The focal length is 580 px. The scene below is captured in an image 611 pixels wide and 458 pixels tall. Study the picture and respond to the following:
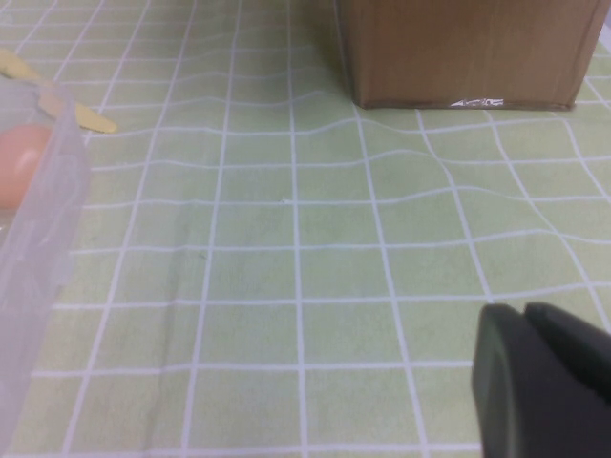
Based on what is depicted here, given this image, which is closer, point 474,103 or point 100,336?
point 100,336

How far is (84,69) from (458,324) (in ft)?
1.275

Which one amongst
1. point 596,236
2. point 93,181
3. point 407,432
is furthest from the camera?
point 93,181

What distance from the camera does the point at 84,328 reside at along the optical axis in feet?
0.940

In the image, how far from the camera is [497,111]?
0.422 m

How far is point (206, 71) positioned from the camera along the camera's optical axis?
0.483 meters

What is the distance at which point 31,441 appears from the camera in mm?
241

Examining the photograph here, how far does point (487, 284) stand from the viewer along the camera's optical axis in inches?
11.62

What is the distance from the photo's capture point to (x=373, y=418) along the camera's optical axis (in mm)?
241

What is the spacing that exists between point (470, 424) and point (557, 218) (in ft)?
0.495

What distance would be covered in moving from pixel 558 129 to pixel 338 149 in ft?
0.508

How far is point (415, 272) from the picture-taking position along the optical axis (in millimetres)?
304

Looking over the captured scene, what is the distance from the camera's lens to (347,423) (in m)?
0.240

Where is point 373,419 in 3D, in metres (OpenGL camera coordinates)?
(0.032, -0.077, -0.241)

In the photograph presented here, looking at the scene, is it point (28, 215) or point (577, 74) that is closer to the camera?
point (28, 215)

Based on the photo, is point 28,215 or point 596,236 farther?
point 596,236

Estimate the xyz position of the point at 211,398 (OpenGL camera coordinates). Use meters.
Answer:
(-0.038, -0.071, -0.252)

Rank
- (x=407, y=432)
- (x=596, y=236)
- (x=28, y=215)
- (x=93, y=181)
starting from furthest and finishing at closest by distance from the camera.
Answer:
(x=93, y=181) → (x=596, y=236) → (x=28, y=215) → (x=407, y=432)

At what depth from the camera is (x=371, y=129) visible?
1.343ft

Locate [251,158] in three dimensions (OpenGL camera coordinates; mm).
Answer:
(-31, 52, -388)

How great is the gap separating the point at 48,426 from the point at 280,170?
0.668ft

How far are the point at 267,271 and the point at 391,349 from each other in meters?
0.081

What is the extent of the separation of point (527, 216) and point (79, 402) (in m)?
0.257
